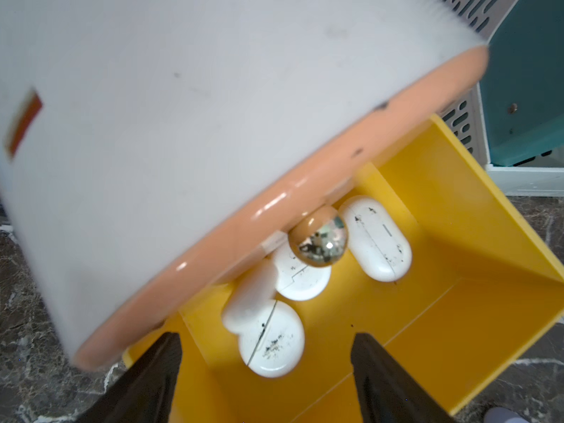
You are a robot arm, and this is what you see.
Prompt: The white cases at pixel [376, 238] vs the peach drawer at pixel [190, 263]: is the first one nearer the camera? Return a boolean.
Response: false

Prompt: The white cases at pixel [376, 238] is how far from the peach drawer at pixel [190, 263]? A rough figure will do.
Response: I get 16 centimetres.

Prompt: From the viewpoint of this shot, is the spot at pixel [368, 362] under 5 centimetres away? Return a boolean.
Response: false

